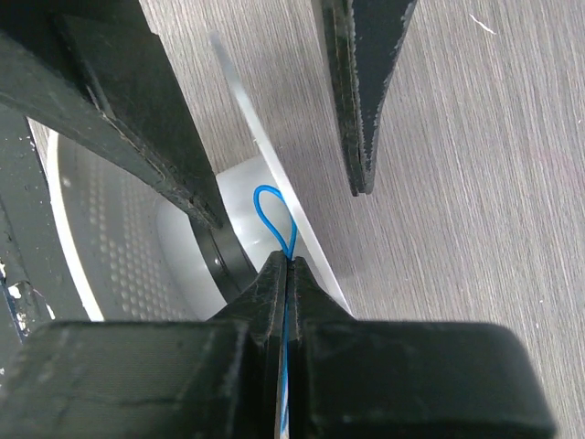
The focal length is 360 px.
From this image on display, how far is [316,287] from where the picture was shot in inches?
4.13

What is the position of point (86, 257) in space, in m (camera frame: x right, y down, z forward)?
(-0.062, 0.011, 0.106)

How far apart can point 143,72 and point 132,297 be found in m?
0.074

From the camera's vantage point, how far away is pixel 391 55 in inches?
2.94

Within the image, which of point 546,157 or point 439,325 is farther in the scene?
point 546,157

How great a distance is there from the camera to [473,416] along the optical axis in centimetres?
3.0

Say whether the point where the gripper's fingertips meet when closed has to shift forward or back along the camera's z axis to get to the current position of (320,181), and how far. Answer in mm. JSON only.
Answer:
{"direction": "forward", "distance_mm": 144}

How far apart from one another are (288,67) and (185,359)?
285mm

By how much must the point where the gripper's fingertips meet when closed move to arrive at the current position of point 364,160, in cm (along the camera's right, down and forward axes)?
(2.3, -3.5, -4.5)

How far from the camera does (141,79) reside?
3.74 inches

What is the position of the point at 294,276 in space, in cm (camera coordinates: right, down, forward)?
(0.0, 1.8, 11.5)

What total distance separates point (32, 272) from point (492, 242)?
389mm

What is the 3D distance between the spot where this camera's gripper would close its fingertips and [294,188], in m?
0.151

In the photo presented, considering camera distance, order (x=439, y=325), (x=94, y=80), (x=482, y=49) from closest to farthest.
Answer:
(x=439, y=325) < (x=94, y=80) < (x=482, y=49)

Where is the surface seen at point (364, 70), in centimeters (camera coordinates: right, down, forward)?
(1.5, -3.2, 7.7)

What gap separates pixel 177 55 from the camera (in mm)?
282

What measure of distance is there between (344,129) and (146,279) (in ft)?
0.315

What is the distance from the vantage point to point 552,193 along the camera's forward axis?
0.296 m

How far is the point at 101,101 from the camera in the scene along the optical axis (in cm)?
7.6

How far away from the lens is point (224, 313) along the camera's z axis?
0.281 feet

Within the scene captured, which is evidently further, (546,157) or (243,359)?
(546,157)

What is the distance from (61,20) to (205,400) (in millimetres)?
76

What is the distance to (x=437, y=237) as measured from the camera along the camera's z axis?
0.299 m

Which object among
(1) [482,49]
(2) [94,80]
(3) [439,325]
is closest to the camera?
(3) [439,325]

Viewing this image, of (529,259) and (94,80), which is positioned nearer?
(94,80)

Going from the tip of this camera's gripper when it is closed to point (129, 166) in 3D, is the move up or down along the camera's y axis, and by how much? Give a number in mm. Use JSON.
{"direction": "up", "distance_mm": 32}
